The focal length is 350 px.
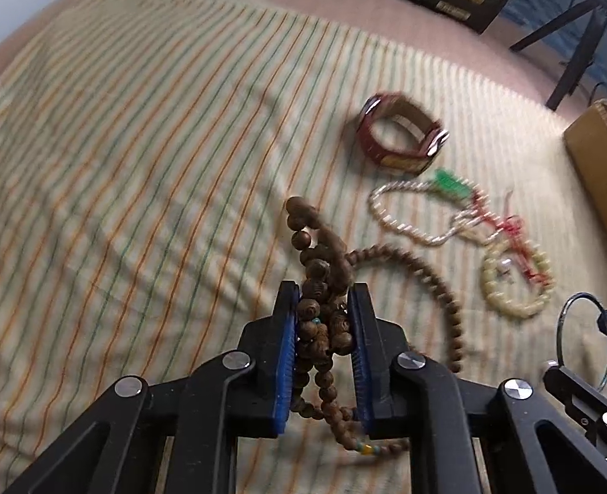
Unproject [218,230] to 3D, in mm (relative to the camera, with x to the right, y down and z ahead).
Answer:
(-41, -7, 167)

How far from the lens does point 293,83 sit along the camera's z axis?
0.719 ft

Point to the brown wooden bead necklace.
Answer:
[320, 277]

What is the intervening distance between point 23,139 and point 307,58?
20.8 cm

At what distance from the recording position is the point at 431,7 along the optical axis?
349 mm

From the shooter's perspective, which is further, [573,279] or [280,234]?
[573,279]

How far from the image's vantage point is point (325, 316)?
0.366ft

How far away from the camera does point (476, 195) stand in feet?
0.711

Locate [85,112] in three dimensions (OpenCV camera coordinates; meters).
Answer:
(-0.133, -0.076, 0.173)

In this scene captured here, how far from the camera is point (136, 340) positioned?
0.138 m

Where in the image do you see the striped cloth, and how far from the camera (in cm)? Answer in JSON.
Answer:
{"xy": [120, 163], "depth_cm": 16.8}

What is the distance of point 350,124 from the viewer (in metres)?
0.218

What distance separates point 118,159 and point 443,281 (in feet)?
0.621

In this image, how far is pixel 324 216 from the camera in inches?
7.22

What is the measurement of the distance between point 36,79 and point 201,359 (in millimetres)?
212

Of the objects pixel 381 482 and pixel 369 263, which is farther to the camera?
pixel 369 263

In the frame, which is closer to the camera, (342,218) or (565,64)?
(342,218)

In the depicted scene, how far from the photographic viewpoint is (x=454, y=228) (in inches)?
7.84

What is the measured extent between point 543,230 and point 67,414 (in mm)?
313
